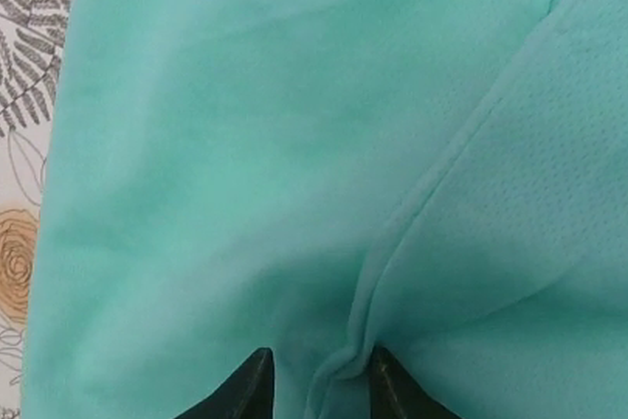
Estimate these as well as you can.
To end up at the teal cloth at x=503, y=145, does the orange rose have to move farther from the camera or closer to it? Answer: Closer.
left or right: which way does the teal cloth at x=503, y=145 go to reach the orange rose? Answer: Left.
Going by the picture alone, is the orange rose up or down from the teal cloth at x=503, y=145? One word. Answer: Down.
